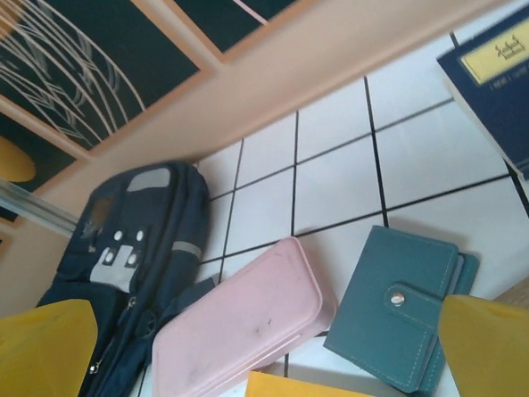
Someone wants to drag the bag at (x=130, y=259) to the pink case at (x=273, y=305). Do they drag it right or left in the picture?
Right.
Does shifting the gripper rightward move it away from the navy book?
No.
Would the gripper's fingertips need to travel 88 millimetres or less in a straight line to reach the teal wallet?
No.
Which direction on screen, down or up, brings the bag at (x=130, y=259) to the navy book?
Up.
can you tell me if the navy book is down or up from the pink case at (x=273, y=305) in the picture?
Up.
